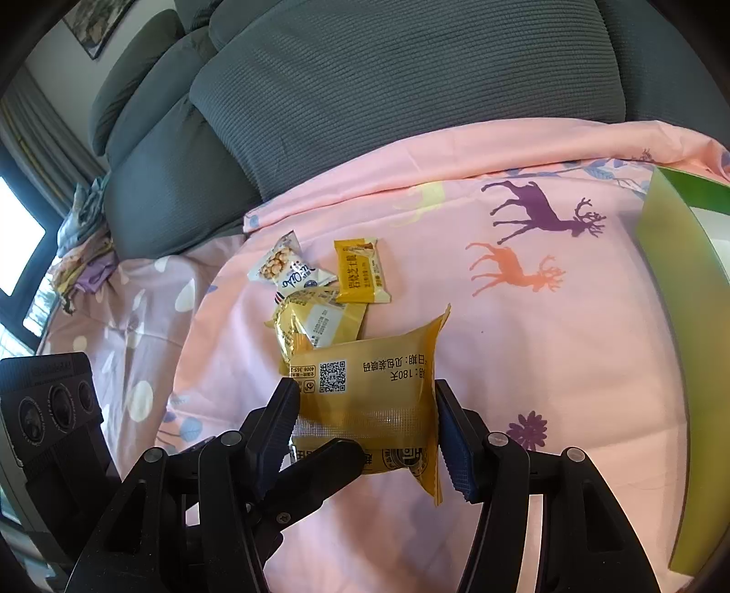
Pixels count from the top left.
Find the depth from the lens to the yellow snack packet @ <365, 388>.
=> ~10.8 cm
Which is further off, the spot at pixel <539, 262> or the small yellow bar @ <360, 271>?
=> the small yellow bar @ <360, 271>
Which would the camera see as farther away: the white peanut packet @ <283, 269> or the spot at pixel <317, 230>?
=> the spot at pixel <317, 230>
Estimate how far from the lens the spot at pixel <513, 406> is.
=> ~14.1 cm
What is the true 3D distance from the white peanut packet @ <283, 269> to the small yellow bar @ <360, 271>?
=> ~7.4 cm
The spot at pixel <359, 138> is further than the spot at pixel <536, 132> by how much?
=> ~9.1 cm
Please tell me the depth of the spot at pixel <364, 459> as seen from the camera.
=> ~9.9 cm
